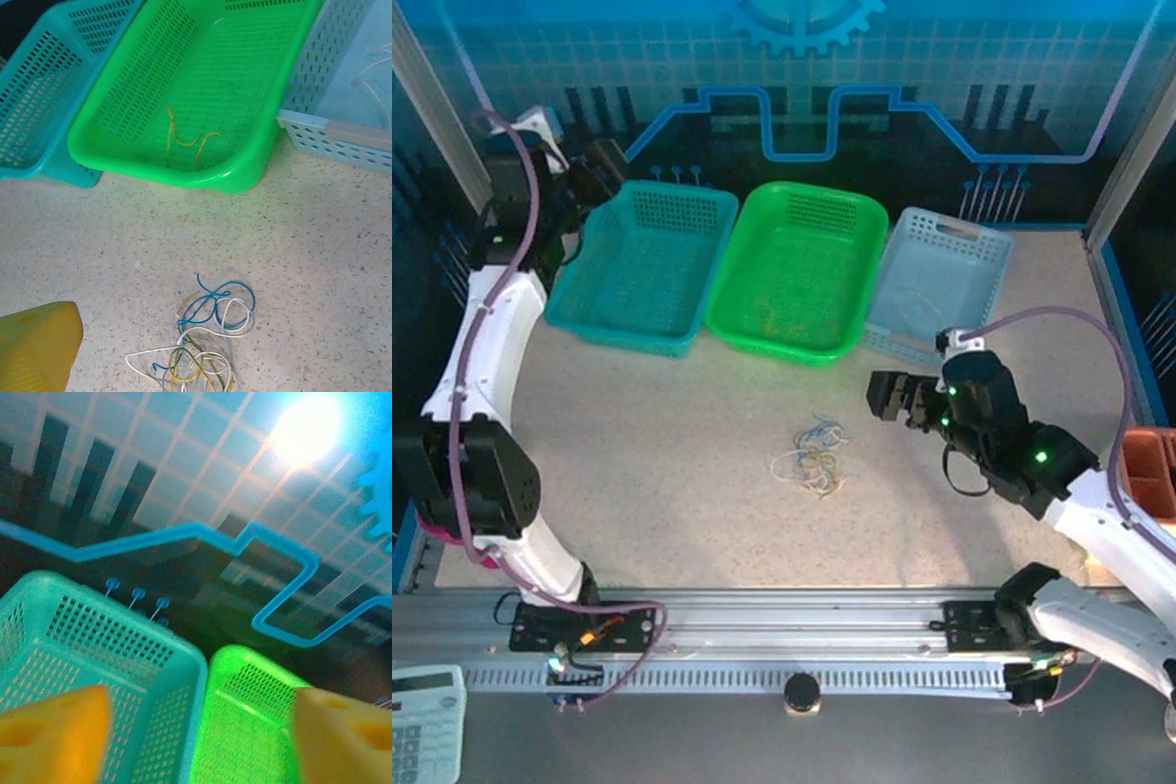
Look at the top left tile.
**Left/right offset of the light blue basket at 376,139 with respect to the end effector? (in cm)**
Right 10.8 centimetres.

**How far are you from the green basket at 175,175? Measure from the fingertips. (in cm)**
About 21.3 centimetres.

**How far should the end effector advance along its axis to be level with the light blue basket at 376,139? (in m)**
About 0.175 metres.

